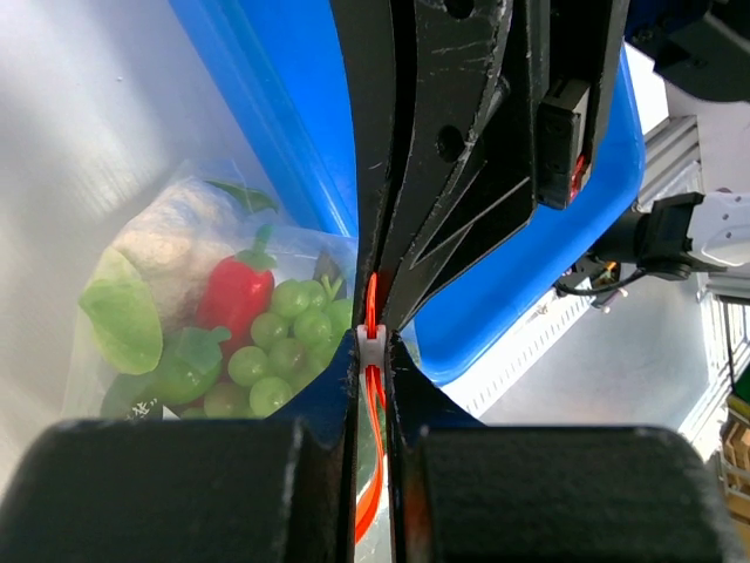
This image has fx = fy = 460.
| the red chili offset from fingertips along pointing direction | 0.063 metres. |
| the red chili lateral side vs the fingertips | Left. |
